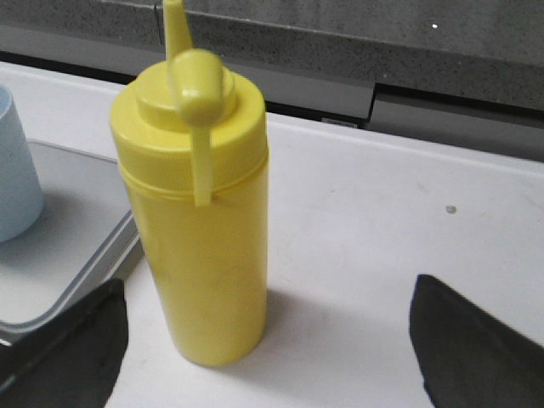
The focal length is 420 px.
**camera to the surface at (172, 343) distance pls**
As far as I can tell, the surface at (172, 343) is 262mm from the camera.

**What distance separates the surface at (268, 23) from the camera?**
From the viewpoint of this photo, the surface at (268, 23) is 388mm away.

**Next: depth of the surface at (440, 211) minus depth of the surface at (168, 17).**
The difference in camera distance, the surface at (440, 211) minus the surface at (168, 17), is 214mm.

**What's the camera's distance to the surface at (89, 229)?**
The distance from the camera to the surface at (89, 229) is 281mm.

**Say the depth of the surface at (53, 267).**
The surface at (53, 267) has a depth from the camera of 259mm.

